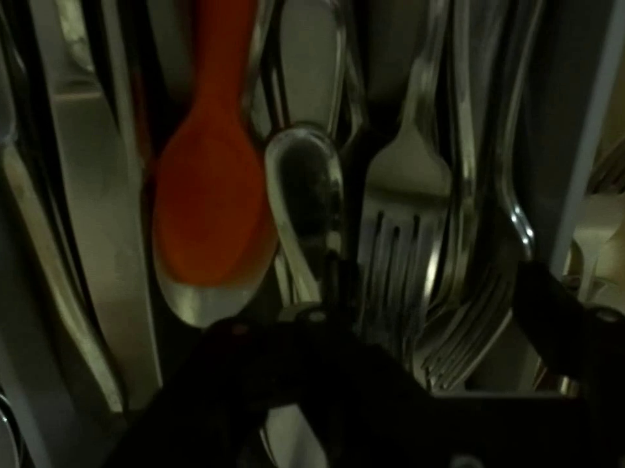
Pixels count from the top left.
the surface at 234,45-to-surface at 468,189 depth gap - 2.9 cm
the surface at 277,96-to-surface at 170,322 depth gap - 3.0 cm
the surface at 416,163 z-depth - 15.5 cm
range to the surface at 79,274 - 16.6 cm
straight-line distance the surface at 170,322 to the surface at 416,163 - 10.4 cm
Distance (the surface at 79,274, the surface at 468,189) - 13.6 cm
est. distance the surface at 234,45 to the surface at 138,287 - 8.6 cm
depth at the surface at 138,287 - 16.7 cm
